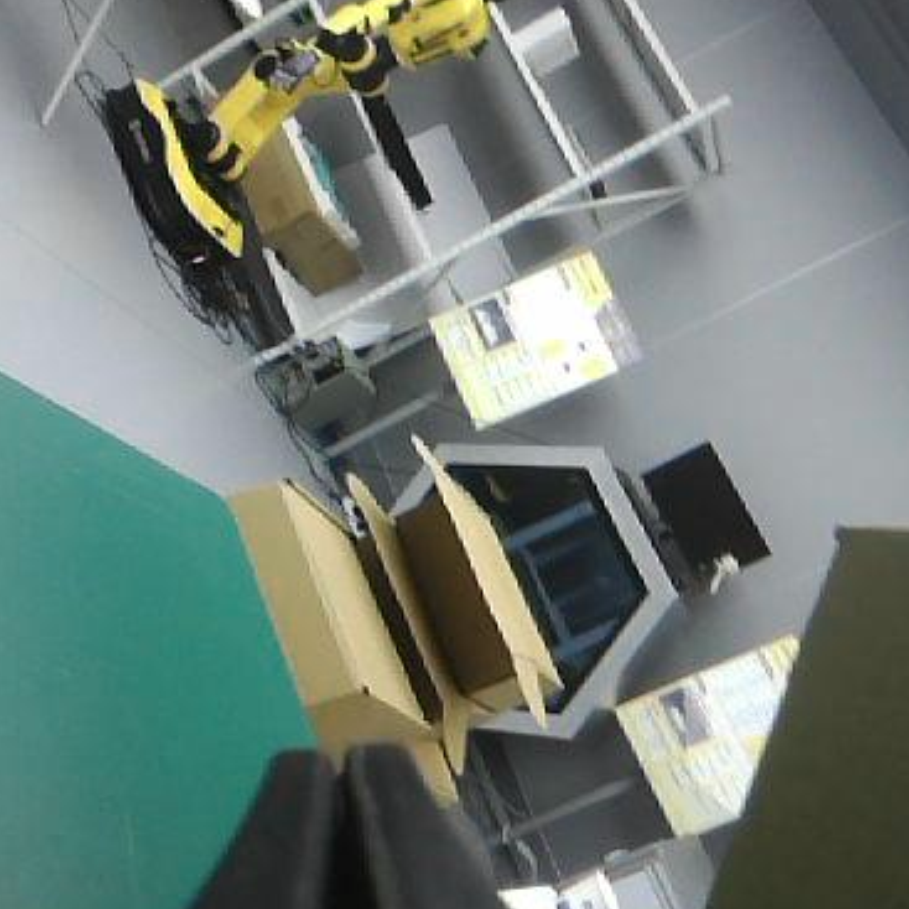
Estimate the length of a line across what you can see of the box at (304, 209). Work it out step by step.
Actual size: about 24.2 cm
Endpoints: (261, 233), (329, 196)
Size in the image = sqrt((329 - 261)^2 + (233 - 196)^2) = 77 px
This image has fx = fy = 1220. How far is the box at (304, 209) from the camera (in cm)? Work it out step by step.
Distance = focal length * actual size / size in the image = 1220 * 24.2 / 77 = 383.4 cm
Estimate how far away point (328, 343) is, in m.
3.94
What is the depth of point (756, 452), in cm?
338.5
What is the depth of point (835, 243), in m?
3.49
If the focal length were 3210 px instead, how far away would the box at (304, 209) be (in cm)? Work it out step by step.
Distance = focal length * actual size / size in the image = 3210 * 24.2 / 77 = 1008.9 cm
